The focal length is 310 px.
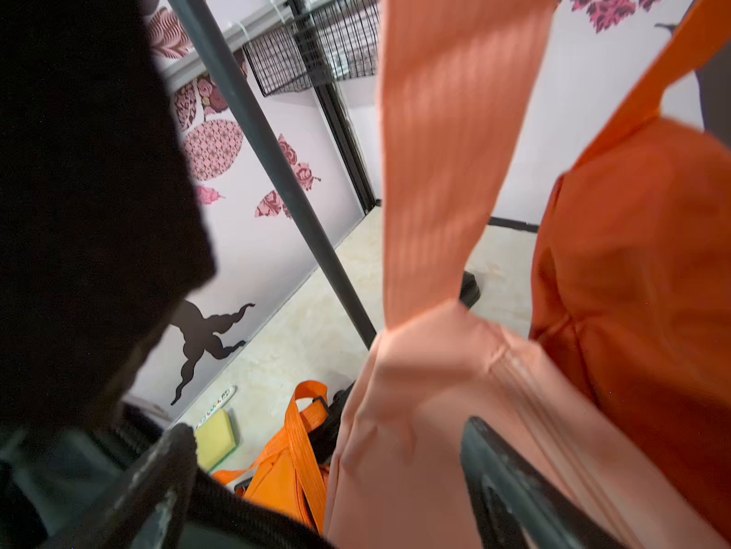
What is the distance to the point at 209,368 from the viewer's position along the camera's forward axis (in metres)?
0.660

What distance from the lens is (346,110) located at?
2.279 feet

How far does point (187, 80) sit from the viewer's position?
465 millimetres

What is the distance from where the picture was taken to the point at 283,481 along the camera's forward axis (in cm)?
36.5

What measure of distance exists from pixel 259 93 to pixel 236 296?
0.398 m

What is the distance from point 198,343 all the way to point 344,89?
0.605m

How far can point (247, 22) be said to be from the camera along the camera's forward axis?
19.61 inches

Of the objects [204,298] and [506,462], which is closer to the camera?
[506,462]

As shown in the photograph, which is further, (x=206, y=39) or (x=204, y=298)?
(x=204, y=298)

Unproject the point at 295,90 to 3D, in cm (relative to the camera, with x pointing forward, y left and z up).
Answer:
(62.0, 15.0, 36.1)

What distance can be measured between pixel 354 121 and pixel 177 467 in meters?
0.728

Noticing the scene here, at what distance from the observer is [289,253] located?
2.393 ft

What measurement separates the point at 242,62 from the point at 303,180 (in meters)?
0.245

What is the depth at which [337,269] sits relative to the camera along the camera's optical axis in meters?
0.341

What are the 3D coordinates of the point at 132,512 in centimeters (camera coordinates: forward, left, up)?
(6.2, 5.0, -4.8)

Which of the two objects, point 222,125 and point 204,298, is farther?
point 204,298

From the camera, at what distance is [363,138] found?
720 mm
